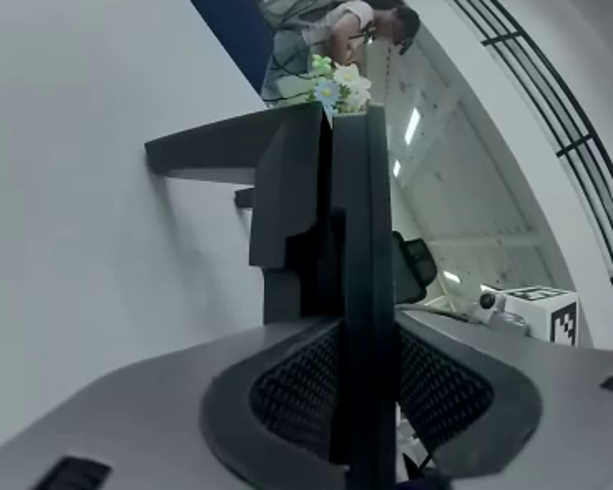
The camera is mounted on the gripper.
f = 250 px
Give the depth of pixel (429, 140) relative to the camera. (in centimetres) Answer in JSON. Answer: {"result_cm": 329.2}
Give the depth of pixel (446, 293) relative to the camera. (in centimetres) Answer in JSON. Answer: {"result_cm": 469.4}
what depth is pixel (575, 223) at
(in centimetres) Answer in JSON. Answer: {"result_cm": 149.1}
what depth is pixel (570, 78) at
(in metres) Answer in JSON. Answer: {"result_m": 1.386}
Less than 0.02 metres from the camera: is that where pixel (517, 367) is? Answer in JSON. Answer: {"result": false}
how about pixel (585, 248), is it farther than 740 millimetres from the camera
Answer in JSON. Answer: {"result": true}
